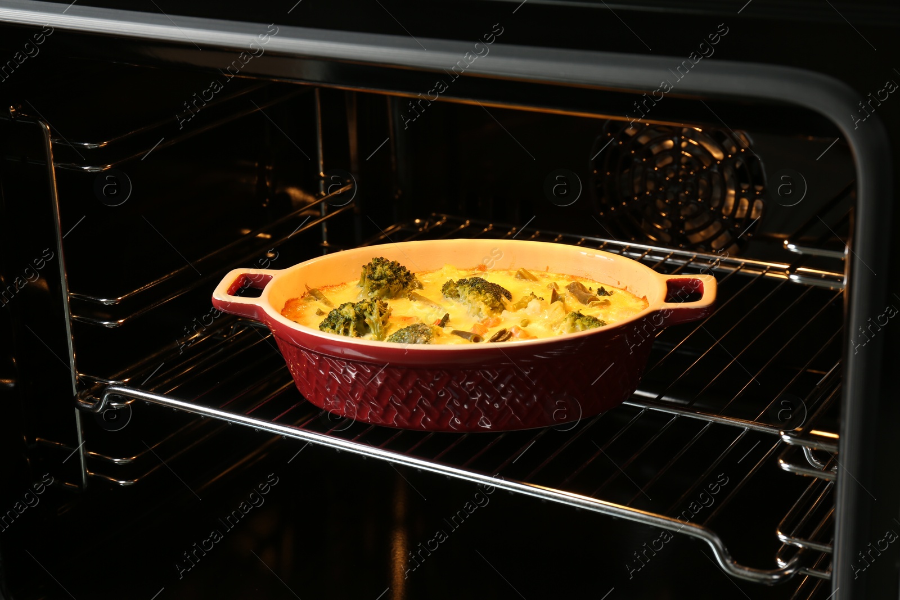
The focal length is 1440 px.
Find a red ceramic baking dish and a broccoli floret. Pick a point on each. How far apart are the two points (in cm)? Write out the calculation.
Red ceramic baking dish: at (472, 365), depth ≈ 84.1 cm
Broccoli floret: at (478, 295), depth ≈ 93.6 cm
Gap in the image plane ≈ 4.2 cm
Depth gap = 93.6 − 84.1 = 9.5 cm
Total distance = √(gap in the image plane² + depth gap²) = √(4.2² + 9.5²) = 10.4 cm
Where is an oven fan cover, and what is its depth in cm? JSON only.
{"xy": [679, 185], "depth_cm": 107.9}
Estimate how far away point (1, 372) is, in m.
0.963
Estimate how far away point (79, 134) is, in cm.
97.7
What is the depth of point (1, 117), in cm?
93.2
